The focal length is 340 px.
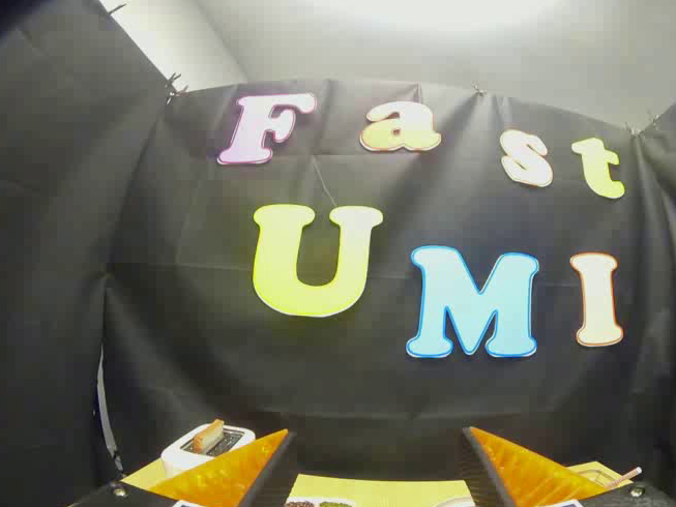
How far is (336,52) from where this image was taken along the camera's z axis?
53.04 inches

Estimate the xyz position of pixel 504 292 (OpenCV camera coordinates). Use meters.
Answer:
(0.401, 0.099, 0.746)

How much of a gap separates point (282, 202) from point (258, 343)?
0.406 m

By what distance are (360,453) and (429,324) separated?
0.384 metres

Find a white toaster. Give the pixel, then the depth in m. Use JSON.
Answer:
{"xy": [208, 444], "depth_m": 0.465}

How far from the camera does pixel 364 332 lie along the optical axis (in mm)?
736

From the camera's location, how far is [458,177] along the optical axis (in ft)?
2.827

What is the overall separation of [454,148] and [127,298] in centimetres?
103.4

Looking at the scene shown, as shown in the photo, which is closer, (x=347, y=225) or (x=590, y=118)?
(x=347, y=225)

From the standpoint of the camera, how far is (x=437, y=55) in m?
1.148

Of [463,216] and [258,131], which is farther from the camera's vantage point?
[258,131]

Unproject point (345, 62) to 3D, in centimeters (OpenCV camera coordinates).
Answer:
(-0.3, -103.6, 135.7)

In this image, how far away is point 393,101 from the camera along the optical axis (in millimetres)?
986

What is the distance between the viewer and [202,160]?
3.086 feet

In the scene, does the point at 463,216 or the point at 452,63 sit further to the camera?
the point at 452,63

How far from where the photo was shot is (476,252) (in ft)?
2.575

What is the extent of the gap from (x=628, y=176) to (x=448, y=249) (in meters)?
0.852

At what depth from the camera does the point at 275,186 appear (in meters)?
0.888
